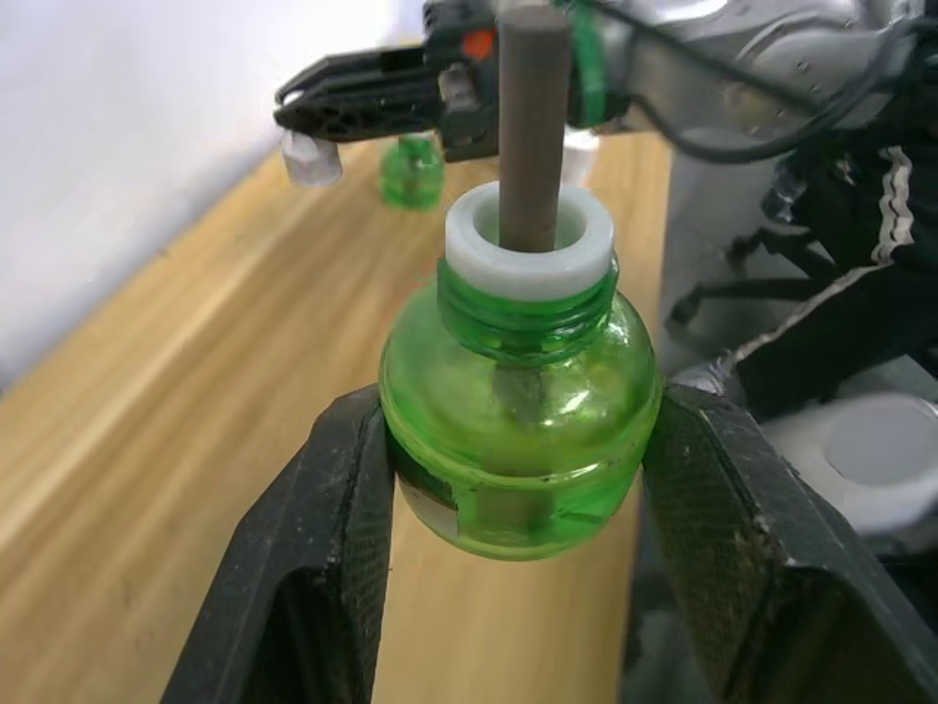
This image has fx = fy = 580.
Q1. Verify: width of the green bottle located at column 522, row 380 > 0.8 in?
A1. yep

